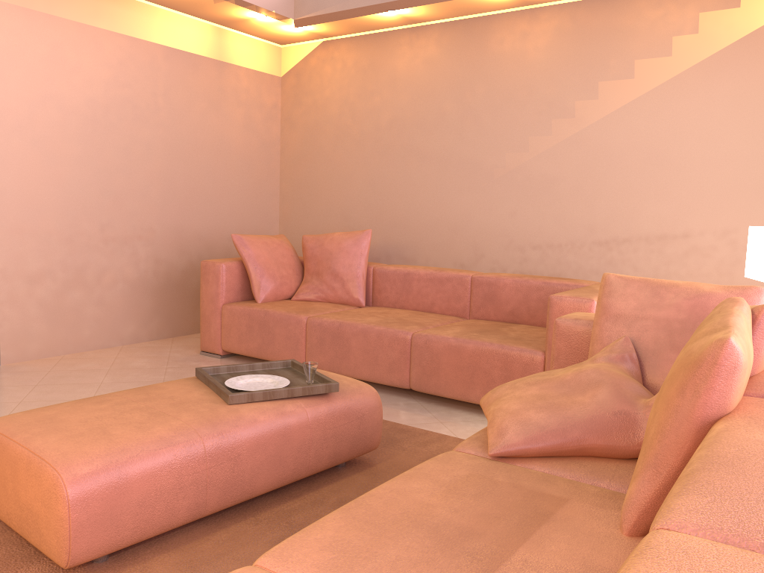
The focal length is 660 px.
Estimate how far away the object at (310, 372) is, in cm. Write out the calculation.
Edge pixels: (310, 361), (310, 383)
True span ≈ 8.5 cm
Span in pixels = 383 − 361 = 22 px
Distance from the camera = focal length × true span ÷ span in pixels = 660 × 8.5 ÷ 22 = 255.0 cm
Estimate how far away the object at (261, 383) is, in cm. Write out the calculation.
Edge pixels: (224, 382), (290, 382)
True span ≈ 24.5 cm
Span in pixels = 290 − 224 = 66 px
Distance from the camera = focal length × true span ÷ span in pixels = 660 × 24.5 ÷ 66 = 245.0 cm
